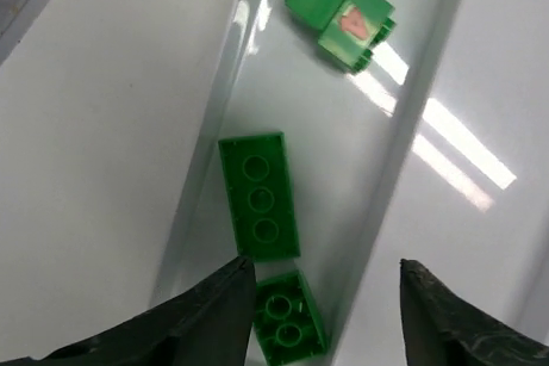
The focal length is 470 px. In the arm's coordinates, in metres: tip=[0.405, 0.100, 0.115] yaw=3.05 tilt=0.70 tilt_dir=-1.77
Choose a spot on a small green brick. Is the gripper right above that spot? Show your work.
Small green brick: pixel (254, 163)
Spot straight below the gripper: (317, 213)
Gap right in the image: about -0.031 m
Gap up in the image: about 0.026 m
Image right, in the arm's axes = (cos(yaw), sin(yaw)) = (cos(3.05), sin(3.05)) = (-0.996, 0.091)
Image up, in the arm's axes = (-sin(yaw), cos(yaw)) = (-0.091, -0.996)
Move = gap right * image right + gap up * image up = -0.031 * (-0.996, 0.091) + 0.026 * (-0.091, -0.996) = (0.029, -0.029) m
New position = tip + move = (0.405, 0.100) + (0.029, -0.029) = (0.434, 0.071) m
Length of the move = sqrt(0.029^2 + (-0.029)^2) = 0.041 m
Lined up (within 0.02 m)? 0.041 >= 0.02, so no
